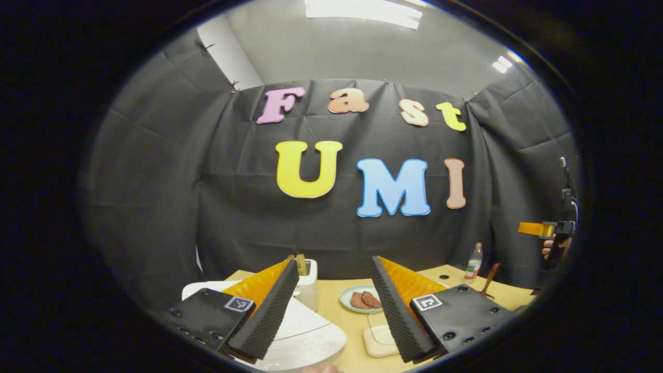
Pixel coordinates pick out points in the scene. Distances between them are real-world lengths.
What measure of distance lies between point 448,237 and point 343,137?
2.847ft

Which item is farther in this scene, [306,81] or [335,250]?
[306,81]

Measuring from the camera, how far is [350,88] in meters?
0.883

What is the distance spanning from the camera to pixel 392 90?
34.11 inches

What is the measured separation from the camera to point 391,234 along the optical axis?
742 millimetres

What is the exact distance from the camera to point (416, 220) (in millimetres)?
744

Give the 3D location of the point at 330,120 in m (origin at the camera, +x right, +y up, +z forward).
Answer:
(-0.005, 0.439, 0.843)

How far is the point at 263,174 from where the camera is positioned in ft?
2.590

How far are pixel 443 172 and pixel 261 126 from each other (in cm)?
108.2

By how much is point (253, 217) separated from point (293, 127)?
0.588m

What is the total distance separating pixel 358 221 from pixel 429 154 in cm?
56.9

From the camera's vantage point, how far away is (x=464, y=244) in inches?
26.84

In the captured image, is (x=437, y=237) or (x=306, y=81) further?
(x=306, y=81)

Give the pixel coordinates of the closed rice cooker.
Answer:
(306,336)

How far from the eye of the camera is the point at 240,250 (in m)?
0.735

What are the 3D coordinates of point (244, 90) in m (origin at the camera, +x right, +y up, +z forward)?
(-0.684, 0.887, 0.936)

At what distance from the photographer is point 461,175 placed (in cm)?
75.0
